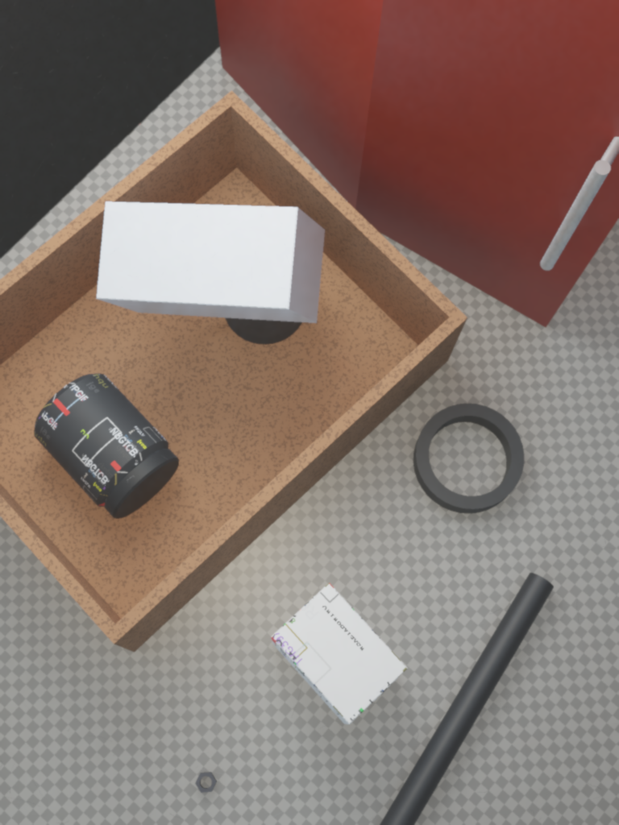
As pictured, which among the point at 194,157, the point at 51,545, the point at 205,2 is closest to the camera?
the point at 51,545

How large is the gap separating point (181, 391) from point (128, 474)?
0.430ft

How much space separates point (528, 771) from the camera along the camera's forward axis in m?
0.965

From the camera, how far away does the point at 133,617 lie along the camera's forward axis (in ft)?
2.874

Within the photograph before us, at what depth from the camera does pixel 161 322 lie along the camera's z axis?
1.065 meters

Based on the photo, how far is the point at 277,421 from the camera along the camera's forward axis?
1041mm

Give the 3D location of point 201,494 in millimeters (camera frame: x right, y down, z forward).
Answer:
(-100, 76, 1022)

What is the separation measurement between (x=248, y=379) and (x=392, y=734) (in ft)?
1.149

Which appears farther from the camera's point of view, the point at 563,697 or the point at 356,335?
the point at 356,335

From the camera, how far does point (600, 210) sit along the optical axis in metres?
0.840

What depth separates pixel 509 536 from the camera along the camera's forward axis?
1020mm

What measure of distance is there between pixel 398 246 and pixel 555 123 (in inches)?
13.07

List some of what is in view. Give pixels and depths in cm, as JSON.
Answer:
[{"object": "nut", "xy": [201, 786], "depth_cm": 94.9}, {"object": "box", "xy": [211, 260], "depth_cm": 87.5}]

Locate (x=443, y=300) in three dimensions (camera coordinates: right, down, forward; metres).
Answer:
(0.116, -0.096, 0.952)

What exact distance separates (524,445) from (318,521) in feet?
0.681

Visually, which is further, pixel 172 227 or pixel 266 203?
pixel 266 203

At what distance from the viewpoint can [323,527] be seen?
1019 millimetres

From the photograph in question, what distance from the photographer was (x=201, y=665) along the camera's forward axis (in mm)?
984
